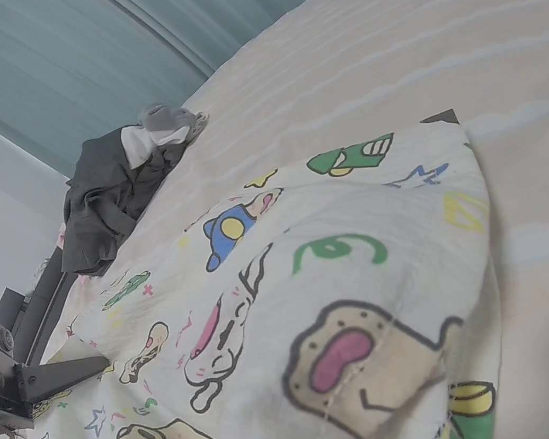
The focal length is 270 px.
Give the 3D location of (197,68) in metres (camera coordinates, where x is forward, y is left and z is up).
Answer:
(1.434, 0.393, 0.843)

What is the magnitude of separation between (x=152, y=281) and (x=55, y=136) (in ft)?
7.80

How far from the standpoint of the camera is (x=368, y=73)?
0.24 metres

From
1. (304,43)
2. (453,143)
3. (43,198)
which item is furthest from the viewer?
(43,198)

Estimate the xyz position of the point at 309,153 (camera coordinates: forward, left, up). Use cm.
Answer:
(21.5, -2.7, 5.1)

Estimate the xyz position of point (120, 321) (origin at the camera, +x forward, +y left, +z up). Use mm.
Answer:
(164, 108, -68)

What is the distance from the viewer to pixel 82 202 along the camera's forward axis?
1.458 ft

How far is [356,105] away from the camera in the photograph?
21.5 centimetres

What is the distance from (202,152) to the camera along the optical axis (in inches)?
17.63

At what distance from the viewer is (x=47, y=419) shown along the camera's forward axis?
0.11 m

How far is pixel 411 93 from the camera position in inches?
7.14

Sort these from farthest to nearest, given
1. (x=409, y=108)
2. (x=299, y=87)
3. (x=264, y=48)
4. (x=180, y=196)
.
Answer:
(x=264, y=48) → (x=180, y=196) → (x=299, y=87) → (x=409, y=108)

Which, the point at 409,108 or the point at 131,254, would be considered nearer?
the point at 409,108

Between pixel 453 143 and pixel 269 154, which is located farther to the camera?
pixel 269 154

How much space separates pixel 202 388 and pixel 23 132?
2706mm

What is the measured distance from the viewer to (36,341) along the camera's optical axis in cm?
144.5

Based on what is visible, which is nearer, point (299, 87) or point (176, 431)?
point (176, 431)

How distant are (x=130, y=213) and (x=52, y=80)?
176.4cm

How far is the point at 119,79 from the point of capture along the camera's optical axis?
58.09 inches

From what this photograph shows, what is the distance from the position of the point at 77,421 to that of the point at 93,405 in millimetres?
17

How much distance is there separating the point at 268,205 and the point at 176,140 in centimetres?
46.7

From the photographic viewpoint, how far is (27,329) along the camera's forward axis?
1.42 m

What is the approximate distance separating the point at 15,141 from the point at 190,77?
172.9cm
